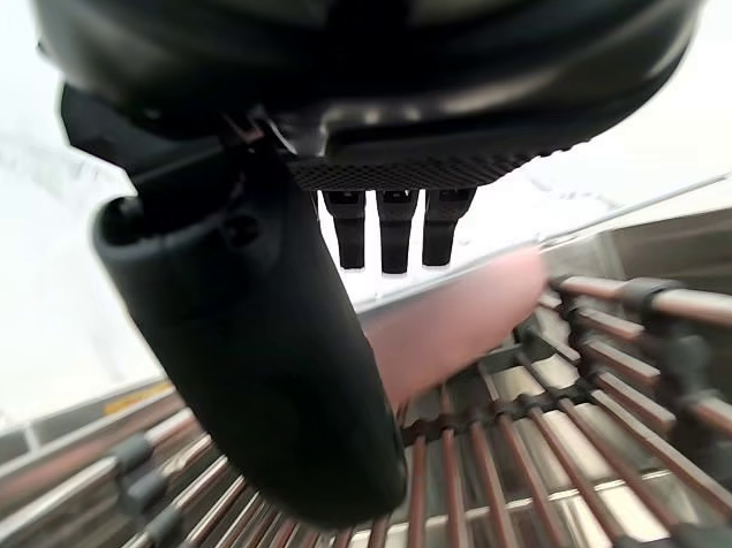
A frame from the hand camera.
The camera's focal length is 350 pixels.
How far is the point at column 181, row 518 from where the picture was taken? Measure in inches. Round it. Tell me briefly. The range from the camera to the point at column 181, row 518 is 4 inches.
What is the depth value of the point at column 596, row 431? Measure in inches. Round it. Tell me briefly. The range from the camera to the point at column 596, row 431 is 4 inches.
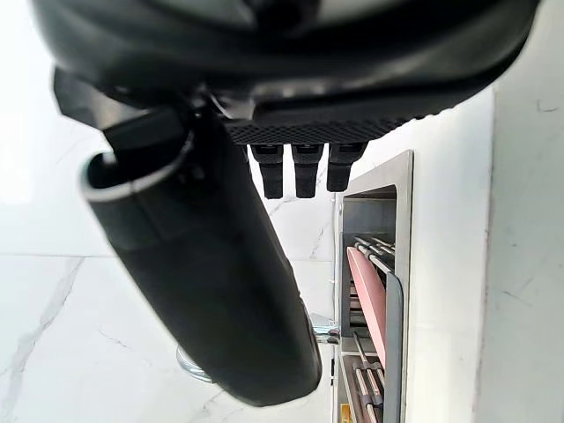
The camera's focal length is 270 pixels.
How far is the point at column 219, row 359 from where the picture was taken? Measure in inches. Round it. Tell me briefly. The range from the camera to the point at column 219, row 359 is 3 inches.
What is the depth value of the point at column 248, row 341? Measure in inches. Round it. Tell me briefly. The range from the camera to the point at column 248, row 341 is 3 inches.
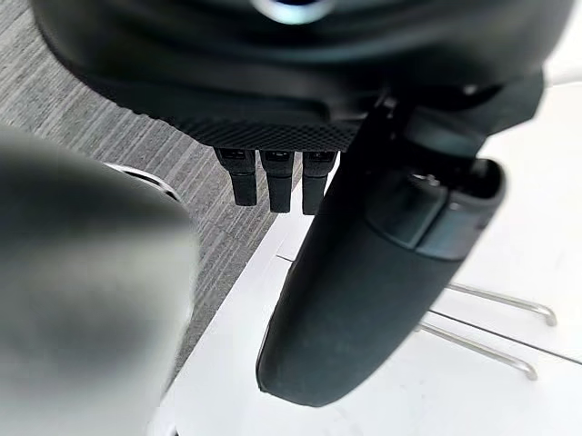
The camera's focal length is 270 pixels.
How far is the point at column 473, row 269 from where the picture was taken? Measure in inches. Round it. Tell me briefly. The range from the camera to the point at column 473, row 269 is 14 inches.
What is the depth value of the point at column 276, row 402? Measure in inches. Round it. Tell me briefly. The range from the camera to the point at column 276, row 402 is 18 inches.
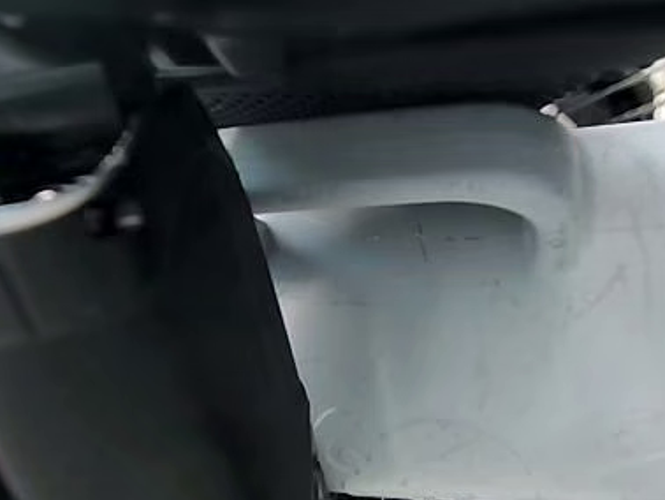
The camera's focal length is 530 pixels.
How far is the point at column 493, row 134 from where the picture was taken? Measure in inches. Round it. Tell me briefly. The range from the camera to the point at column 493, row 134 is 3 inches.
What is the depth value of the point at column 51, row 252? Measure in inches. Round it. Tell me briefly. The range from the camera to the point at column 51, row 252 is 2 inches.
